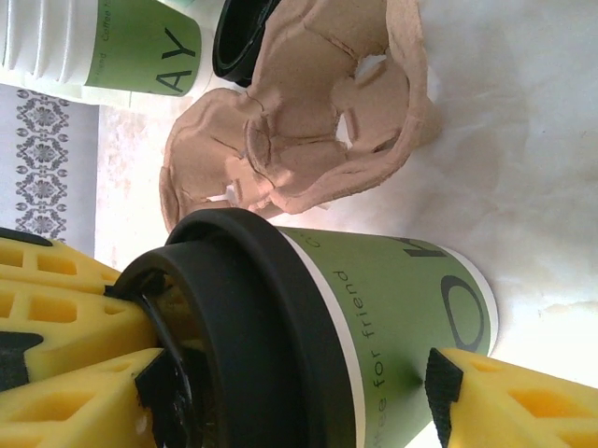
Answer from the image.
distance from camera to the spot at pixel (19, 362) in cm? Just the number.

7.1

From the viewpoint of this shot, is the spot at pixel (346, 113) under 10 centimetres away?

No

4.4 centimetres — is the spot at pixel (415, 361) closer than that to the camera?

No

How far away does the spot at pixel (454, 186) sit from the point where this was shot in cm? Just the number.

16.0

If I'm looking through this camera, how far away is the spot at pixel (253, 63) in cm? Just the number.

20.2

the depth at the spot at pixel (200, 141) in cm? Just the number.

25.8

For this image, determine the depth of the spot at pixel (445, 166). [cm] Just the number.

16.3

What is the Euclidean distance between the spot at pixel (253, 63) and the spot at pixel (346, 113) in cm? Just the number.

5.8

